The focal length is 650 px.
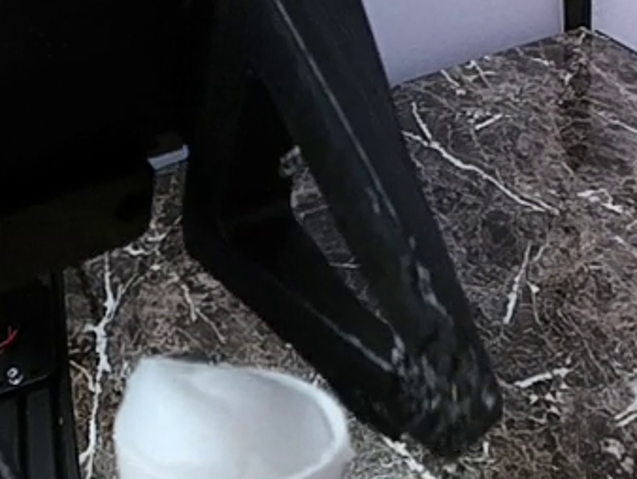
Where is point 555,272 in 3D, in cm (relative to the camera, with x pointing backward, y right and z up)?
(-48.2, 18.5, -2.4)

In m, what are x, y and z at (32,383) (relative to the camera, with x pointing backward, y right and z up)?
(-0.469, -0.225, -0.115)

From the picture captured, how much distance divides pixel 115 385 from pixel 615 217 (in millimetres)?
430

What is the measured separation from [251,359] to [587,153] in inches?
14.64

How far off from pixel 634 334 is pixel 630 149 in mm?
231

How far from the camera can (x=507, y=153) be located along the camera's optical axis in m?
0.606

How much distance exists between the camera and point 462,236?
20.81 inches

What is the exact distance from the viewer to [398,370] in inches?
3.14

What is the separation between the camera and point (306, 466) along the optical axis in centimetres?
5.2

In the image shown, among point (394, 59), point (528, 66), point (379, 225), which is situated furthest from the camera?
point (394, 59)

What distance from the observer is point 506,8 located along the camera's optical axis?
2.633 feet

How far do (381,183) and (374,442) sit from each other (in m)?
0.345

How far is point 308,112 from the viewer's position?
0.082 meters

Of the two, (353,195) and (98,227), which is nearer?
(353,195)

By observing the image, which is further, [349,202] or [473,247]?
[473,247]

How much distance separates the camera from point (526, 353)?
43.0 centimetres

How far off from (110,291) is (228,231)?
471 millimetres

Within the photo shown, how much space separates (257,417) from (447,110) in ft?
2.173

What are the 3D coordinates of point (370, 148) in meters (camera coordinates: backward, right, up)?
(-0.081, 0.007, 0.011)

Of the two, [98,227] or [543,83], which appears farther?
[543,83]

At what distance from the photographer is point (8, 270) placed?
109mm

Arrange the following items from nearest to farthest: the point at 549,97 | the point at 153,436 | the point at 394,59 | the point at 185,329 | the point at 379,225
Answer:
1. the point at 153,436
2. the point at 379,225
3. the point at 185,329
4. the point at 549,97
5. the point at 394,59

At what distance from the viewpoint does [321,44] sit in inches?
3.31
